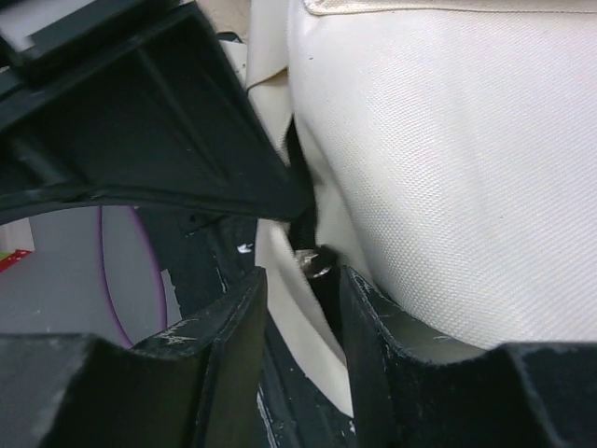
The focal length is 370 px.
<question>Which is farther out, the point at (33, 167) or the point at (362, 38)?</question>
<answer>point at (362, 38)</answer>
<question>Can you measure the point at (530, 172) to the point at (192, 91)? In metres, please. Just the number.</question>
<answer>0.111</answer>
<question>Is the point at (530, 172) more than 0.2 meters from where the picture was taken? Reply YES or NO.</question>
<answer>NO</answer>
